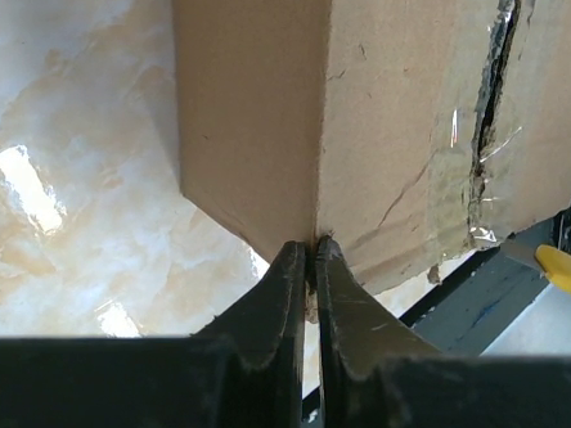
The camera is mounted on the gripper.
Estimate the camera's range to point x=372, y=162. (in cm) 14.1 cm
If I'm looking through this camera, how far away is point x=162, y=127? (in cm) 21.1 cm
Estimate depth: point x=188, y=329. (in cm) 26.7 cm
